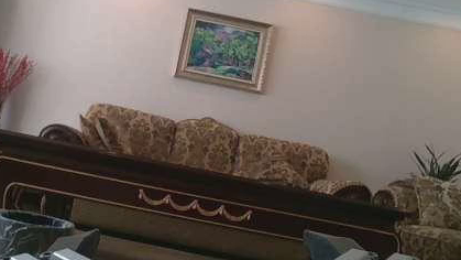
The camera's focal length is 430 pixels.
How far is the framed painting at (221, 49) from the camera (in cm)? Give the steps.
Physical span ≈ 77.9 cm
Edges: (182, 42), (266, 59)
Span in pixels = sqrt((266 - 182)^2 + (59 - 42)^2) = 86 px
Distance from the camera = focal length * physical span / span in pixels = 430 * 77.9 / 86 = 389.5 cm
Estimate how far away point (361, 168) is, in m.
3.825
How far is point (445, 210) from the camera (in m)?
2.373
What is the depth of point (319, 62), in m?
3.926
